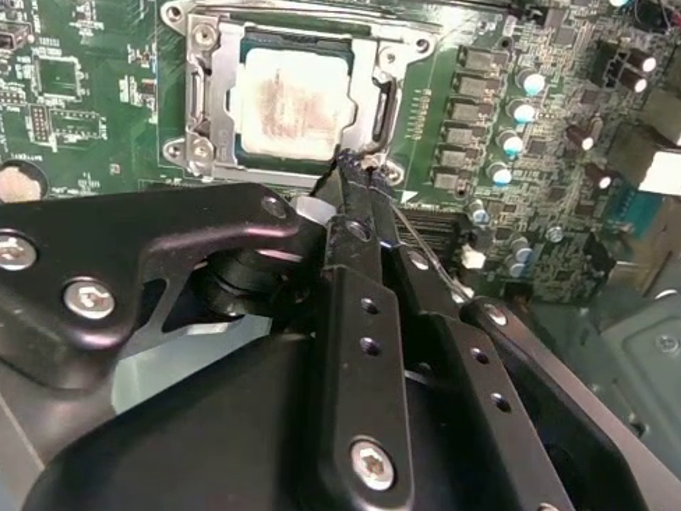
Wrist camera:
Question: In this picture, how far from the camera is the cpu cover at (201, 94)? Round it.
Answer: 0.21 m

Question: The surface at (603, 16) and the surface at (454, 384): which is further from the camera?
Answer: the surface at (603, 16)

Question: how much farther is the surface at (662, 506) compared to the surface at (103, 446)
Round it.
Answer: 0.03 m

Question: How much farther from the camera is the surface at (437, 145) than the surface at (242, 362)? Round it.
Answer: 0.15 m

